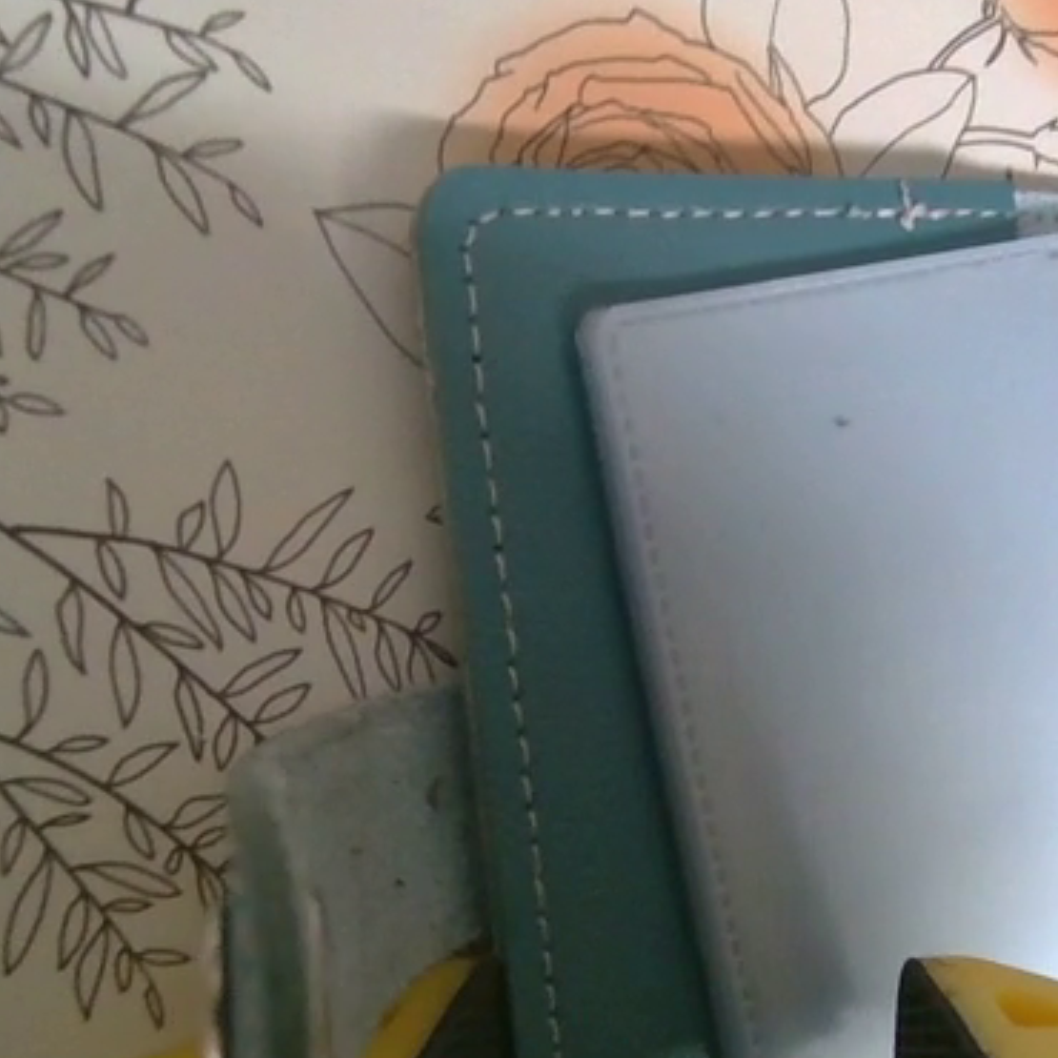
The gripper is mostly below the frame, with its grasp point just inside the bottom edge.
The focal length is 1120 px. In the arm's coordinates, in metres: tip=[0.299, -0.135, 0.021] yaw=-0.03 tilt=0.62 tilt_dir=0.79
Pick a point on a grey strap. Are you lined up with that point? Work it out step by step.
Grey strap: at (333, 913)
Spot straight below the gripper: (706, 1007)
Error right in the image ≈ -0.031 m
Error up in the image ≈ 0.014 m
Image right, in the arm's axes = (cos(yaw), sin(yaw)) = (cos(-0.03), sin(-0.03)) = (1.000, -0.030)
Image up, in the arm's axes = (-sin(yaw), cos(yaw)) = (0.030, 1.000)
Move = error right · image right + error up · image up = -0.031 · (1.000, -0.030) + 0.014 · (0.030, 1.000) = (-0.031, 0.015) m
New position = tip + move = (0.299, -0.135) + (-0.031, 0.015) = (0.268, -0.120) m
Distance to move = √((-0.031)² + 0.015²) = 0.034 m
Lined up (within 0.02 m)? 0.034 ≥ 0.02, so no
